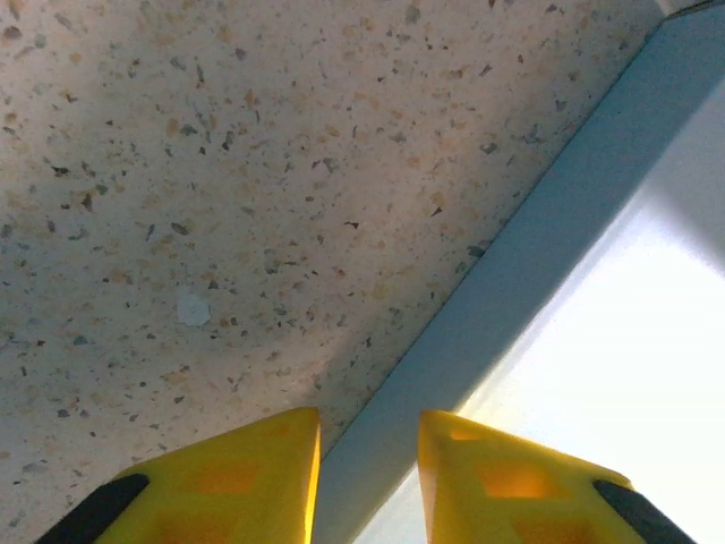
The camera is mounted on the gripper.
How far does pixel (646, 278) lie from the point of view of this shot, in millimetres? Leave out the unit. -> 96
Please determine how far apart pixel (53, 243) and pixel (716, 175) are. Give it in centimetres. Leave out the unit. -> 14.1
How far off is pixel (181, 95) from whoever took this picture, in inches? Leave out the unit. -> 3.5
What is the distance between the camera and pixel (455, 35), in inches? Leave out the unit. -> 3.9
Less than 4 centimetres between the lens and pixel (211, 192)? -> No
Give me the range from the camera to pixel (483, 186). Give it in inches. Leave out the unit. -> 4.4
